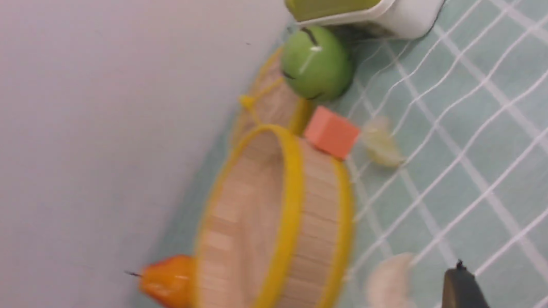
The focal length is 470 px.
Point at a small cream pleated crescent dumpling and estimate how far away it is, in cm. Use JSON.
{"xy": [387, 285], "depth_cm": 32.6}
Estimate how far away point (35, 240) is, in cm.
97.1
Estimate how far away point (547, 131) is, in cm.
27.6
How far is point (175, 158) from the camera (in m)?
0.906
